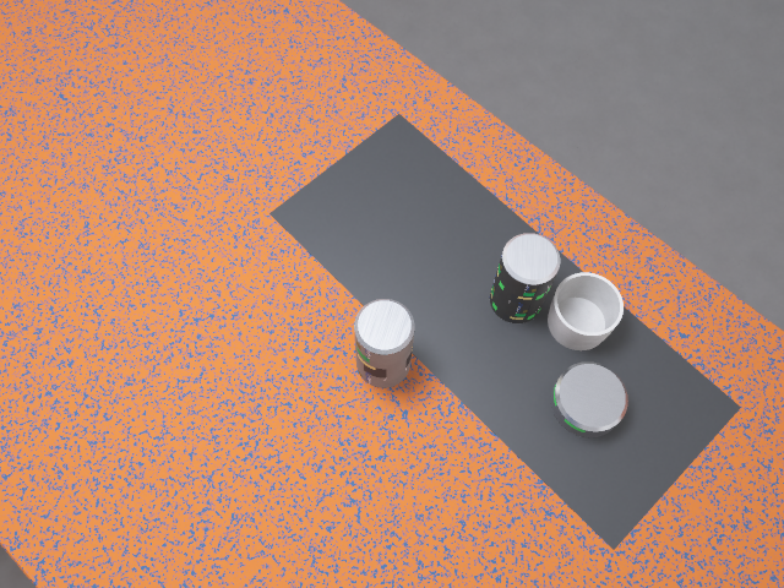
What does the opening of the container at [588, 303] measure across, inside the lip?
~0.074 metres

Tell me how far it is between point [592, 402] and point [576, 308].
~0.138 metres

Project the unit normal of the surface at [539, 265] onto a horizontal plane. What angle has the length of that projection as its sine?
~0°

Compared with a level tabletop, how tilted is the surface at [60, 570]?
~0°

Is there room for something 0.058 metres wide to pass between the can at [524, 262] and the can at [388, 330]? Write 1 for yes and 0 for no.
1

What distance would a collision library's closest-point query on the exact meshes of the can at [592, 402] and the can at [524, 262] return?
~0.079 metres

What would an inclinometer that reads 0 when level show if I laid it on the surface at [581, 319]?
~0°

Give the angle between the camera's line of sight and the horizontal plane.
~65°

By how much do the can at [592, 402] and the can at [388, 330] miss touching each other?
~0.172 metres

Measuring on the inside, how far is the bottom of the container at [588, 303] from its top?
~0.056 metres

